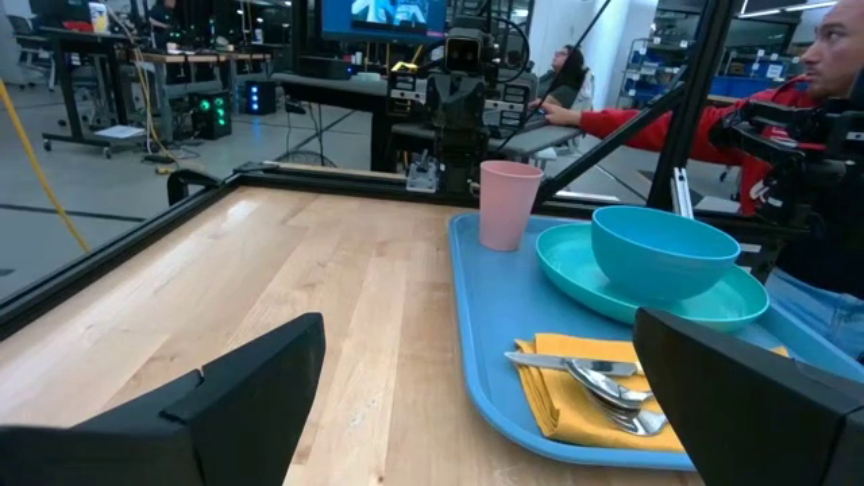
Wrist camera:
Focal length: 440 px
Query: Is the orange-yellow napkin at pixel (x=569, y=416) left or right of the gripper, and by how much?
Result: 8.3 cm to the right.
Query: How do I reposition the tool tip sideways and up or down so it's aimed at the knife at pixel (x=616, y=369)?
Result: 14.1 cm to the right / 16.5 cm down.
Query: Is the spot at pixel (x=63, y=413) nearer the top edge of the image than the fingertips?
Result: No.
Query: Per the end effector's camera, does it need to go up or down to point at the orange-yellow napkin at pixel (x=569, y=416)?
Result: Down.
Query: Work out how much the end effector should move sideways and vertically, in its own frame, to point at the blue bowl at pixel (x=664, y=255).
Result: 22.1 cm to the right / 10.2 cm down.
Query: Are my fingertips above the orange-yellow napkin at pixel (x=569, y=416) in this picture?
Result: Yes.
